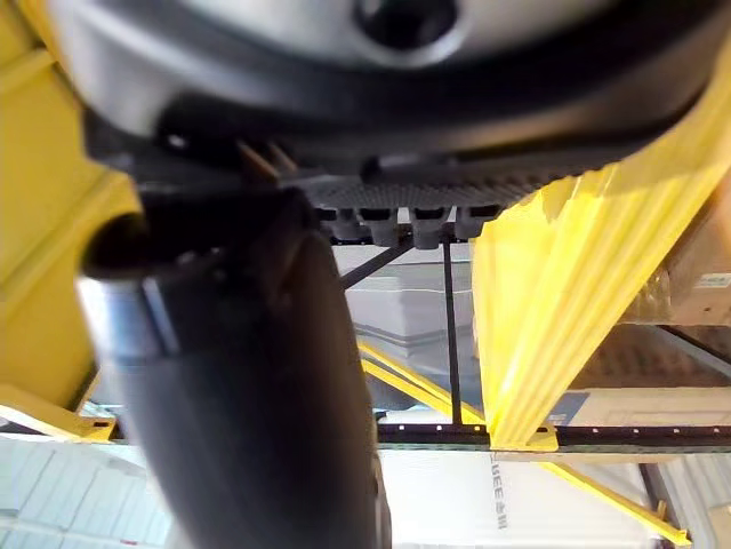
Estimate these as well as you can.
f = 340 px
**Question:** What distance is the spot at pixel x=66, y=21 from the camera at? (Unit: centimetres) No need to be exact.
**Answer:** 4 centimeters.

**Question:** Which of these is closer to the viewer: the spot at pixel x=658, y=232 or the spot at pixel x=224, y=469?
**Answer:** The spot at pixel x=224, y=469.

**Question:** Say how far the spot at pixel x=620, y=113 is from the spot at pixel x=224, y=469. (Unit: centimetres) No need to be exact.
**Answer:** 7 centimeters.

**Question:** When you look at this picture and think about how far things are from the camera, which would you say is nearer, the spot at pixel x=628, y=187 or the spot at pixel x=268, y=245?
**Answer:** The spot at pixel x=268, y=245.

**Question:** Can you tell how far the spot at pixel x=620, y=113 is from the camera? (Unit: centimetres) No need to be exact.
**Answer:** 5 centimeters.

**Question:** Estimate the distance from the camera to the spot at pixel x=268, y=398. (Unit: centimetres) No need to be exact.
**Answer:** 5 centimeters.

